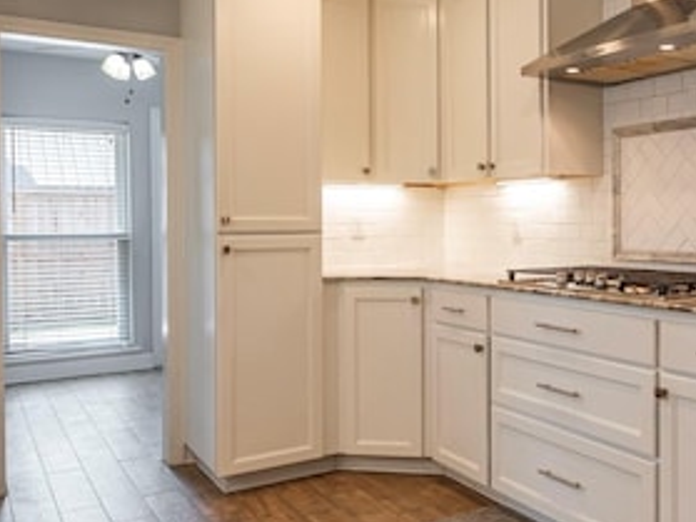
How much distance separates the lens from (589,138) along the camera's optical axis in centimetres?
348

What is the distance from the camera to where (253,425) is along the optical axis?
3.80 metres

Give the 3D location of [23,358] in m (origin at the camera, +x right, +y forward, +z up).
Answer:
(-2.30, 6.61, -0.70)

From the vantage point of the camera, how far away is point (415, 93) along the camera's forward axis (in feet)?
13.7

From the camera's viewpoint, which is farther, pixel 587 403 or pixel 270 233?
pixel 270 233

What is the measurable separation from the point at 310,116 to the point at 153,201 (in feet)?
12.1

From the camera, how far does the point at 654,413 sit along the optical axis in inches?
93.3

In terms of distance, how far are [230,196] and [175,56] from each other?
0.90 m

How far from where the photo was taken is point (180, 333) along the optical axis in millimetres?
4224

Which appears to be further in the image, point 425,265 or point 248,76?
point 425,265

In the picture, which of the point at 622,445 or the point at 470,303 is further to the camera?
the point at 470,303

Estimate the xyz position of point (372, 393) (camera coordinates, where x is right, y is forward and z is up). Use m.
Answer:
(0.14, 3.88, -0.62)

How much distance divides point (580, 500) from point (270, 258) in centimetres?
177

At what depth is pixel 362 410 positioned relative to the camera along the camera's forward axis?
3.91 metres

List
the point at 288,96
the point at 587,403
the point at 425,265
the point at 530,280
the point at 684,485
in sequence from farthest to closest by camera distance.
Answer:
the point at 425,265
the point at 288,96
the point at 530,280
the point at 587,403
the point at 684,485

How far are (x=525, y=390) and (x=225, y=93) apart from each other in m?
1.82

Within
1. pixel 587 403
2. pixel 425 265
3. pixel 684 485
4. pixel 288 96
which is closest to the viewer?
pixel 684 485

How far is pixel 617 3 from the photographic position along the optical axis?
343 centimetres

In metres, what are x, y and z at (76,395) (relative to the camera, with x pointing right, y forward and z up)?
(-1.80, 6.11, -0.92)

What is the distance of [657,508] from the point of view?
2.38 meters

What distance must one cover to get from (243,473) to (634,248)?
1.99 m

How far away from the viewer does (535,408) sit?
9.78 feet

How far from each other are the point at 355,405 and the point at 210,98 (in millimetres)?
1544
